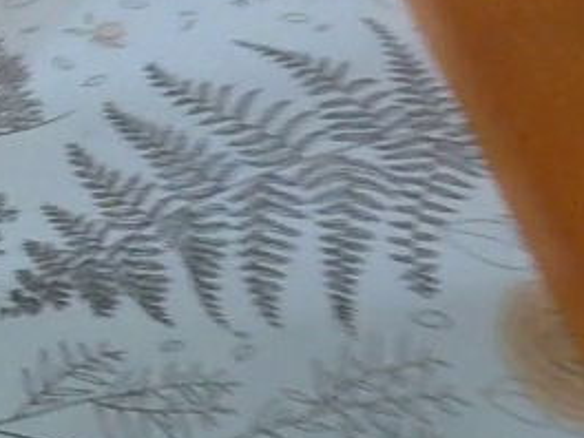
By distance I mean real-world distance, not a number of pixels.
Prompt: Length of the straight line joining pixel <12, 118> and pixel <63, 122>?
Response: 15 millimeters

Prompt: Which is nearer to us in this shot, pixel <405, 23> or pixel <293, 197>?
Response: pixel <293, 197>

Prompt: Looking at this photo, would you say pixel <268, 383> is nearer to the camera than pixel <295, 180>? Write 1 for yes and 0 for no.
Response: 1

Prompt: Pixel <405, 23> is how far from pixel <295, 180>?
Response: 76 millimeters

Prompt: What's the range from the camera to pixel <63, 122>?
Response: 238 millimeters

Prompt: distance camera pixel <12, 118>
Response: 237 millimeters

